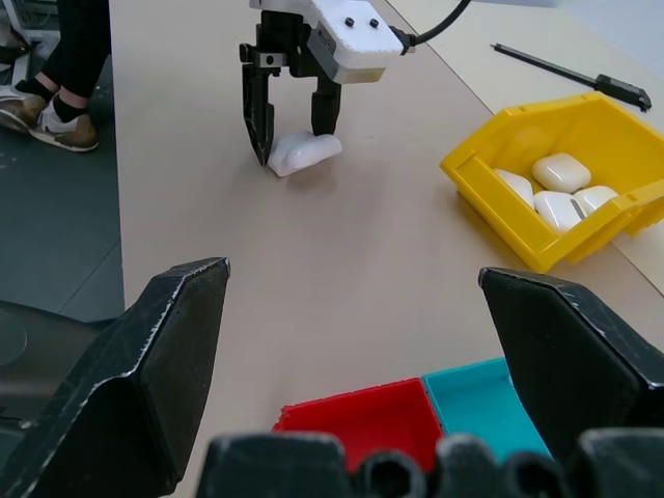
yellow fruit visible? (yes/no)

no

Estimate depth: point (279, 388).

Roughly 0.222 metres.

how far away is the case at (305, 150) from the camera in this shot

Close to 0.312 metres.

